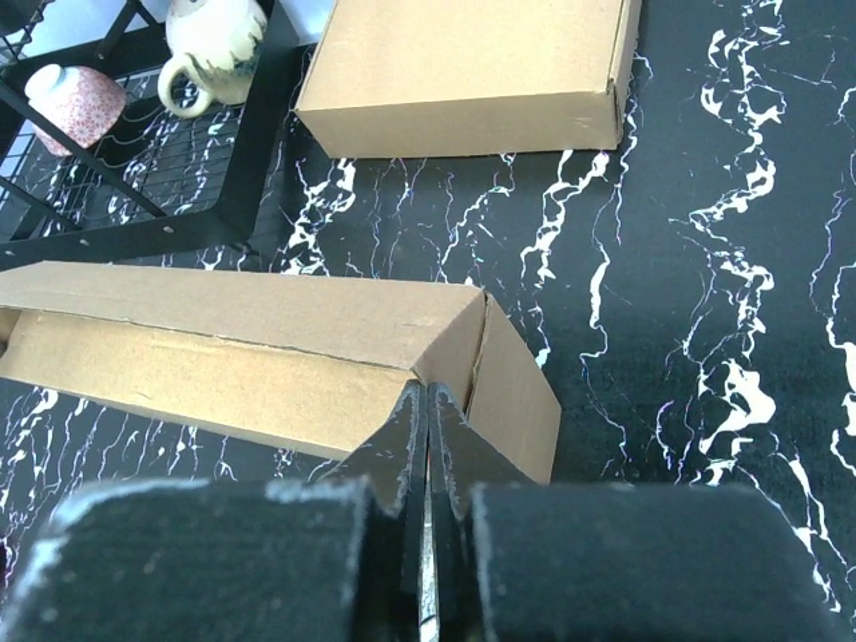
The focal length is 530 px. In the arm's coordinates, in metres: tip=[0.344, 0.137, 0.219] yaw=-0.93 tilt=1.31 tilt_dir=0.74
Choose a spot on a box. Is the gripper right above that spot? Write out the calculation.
Box: pixel (411, 79)
Spot straight below the gripper: (427, 394)
Offset right in the image ≈ -0.064 m
Offset up in the image ≈ 0.297 m
Image right, in the arm's axes = (cos(yaw), sin(yaw)) = (cos(-0.93), sin(-0.93)) = (0.598, -0.802)
Image up, in the arm's axes = (-sin(yaw), cos(yaw)) = (0.802, 0.598)
Move = offset right × image right + offset up × image up = -0.064 × (0.598, -0.802) + 0.297 × (0.802, 0.598) = (0.200, 0.229) m
Goal = tip + move = (0.344, 0.137) + (0.200, 0.229) = (0.544, 0.366) m
Length of the move = √(0.200² + 0.229²) = 0.304 m
Lined up (within 0.02 m)? 0.304 ≥ 0.02, so no
